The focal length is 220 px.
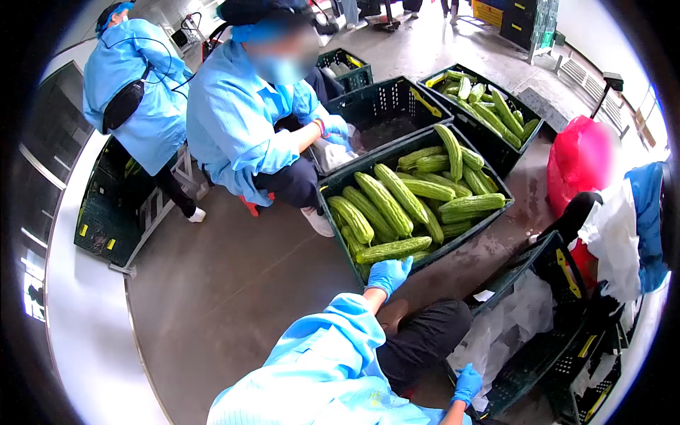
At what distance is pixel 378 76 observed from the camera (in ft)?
4.551

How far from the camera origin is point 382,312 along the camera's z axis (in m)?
0.757

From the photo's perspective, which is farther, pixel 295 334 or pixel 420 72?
pixel 420 72

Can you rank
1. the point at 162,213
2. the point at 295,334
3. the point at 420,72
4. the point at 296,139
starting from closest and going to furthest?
the point at 295,334, the point at 296,139, the point at 162,213, the point at 420,72

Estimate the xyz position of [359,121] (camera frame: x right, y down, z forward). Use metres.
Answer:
(0.077, -0.486, 1.065)

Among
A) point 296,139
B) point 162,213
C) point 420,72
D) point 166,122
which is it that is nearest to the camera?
point 296,139

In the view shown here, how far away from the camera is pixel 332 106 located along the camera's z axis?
96.4 centimetres

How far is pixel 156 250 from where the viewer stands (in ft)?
4.047

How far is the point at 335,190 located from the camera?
782 mm

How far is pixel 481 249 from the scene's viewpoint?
0.807m

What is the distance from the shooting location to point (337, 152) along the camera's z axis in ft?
2.974

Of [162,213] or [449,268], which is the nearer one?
[449,268]

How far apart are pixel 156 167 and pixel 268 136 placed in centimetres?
90.5

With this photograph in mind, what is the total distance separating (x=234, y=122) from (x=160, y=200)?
146.4cm

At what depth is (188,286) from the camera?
105.4 cm

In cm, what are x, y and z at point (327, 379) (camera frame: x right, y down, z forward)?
(-2.2, 19.9, 21.0)

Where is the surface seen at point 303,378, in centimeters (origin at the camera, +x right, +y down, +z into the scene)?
(-4.5, 17.7, 18.5)

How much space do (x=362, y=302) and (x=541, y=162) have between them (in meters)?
1.317

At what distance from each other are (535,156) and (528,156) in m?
0.055

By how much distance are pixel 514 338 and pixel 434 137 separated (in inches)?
36.12

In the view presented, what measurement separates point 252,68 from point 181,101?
0.678 meters

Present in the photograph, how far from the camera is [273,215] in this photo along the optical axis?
1094 mm

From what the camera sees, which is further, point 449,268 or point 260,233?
point 260,233
